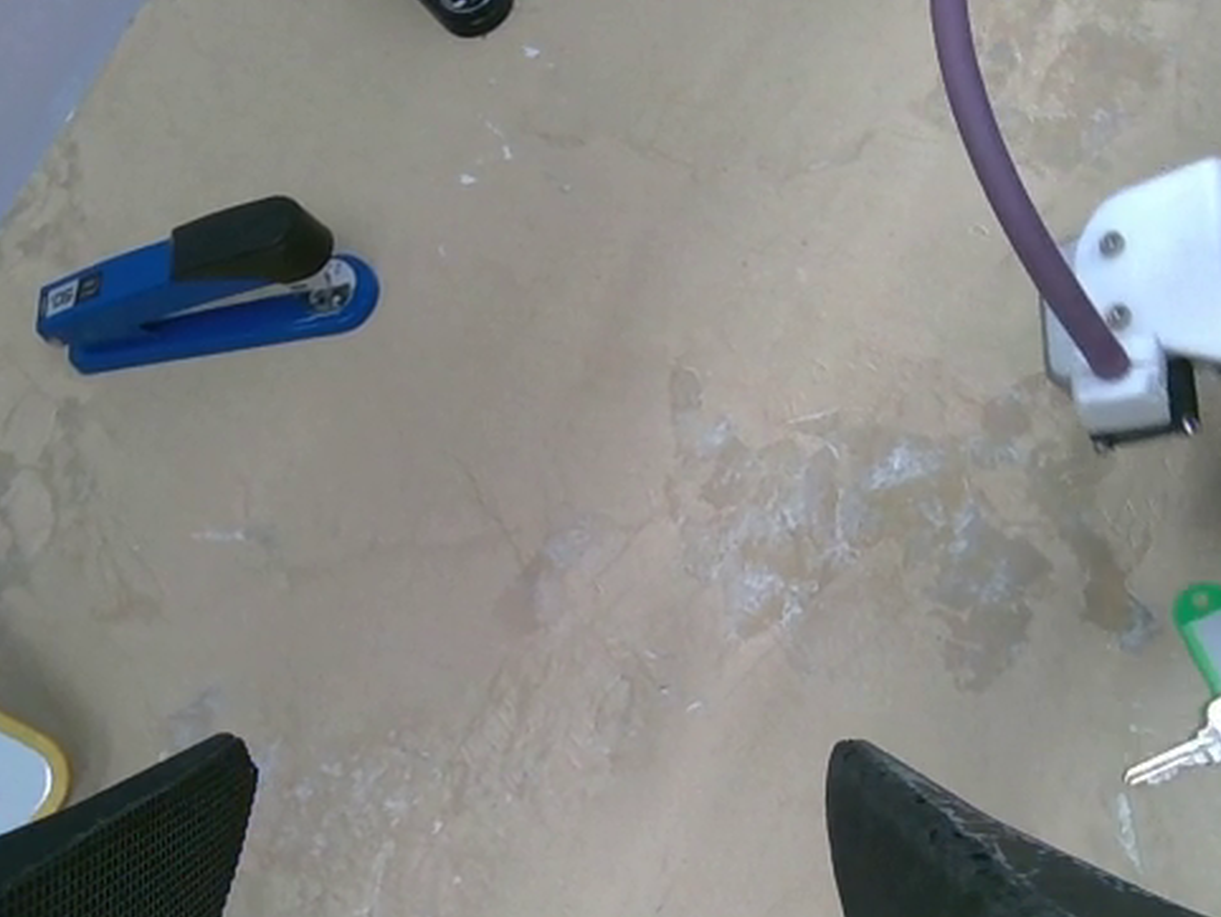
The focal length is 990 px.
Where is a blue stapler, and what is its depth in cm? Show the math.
Location: (252, 274)
Endpoints: (38, 309), (353, 257)
Span in the image = sqrt((353 - 38)^2 + (309 - 257)^2) = 319 px
Real span: about 14.2 cm
Depth = focal length * real span / span in the image = 990 * 14.2 / 319 = 44.1 cm
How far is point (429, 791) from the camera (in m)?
0.385
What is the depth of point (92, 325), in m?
0.437
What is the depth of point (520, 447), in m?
0.413
